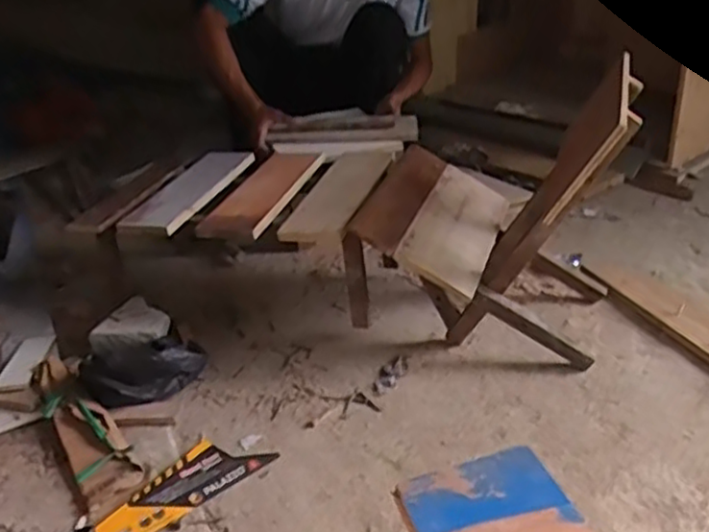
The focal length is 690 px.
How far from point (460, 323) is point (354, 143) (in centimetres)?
53.8

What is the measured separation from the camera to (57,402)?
1124 millimetres

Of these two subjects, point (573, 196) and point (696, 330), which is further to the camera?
point (696, 330)

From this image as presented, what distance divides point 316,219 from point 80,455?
53.3cm

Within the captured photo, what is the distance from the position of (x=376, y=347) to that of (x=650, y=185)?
93.1 centimetres

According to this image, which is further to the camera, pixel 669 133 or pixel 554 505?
pixel 669 133

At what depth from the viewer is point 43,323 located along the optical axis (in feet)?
4.601

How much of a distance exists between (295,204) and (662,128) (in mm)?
1015

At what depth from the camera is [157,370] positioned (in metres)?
1.149

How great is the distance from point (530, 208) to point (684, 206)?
24.48 inches

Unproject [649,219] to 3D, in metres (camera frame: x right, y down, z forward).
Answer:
(0.690, -0.109, 1.616)

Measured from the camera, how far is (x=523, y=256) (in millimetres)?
1108

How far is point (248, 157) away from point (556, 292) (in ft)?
2.335

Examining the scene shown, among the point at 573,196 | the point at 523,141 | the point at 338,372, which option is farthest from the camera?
the point at 523,141

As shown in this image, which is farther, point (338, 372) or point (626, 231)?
point (626, 231)

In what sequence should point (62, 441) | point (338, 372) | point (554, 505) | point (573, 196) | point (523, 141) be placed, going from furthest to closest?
point (523, 141), point (338, 372), point (62, 441), point (573, 196), point (554, 505)

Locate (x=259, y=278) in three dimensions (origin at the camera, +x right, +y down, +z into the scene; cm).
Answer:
(-20.2, 2.8, 147.9)

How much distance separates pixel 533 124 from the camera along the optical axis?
2.170 m

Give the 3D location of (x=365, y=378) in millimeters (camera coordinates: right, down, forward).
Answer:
(19, 193, 1182)

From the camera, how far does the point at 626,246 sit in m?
1.505

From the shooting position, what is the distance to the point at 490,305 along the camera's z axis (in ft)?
3.832

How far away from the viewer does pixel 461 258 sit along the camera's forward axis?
116.0cm

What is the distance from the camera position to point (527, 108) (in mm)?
2170
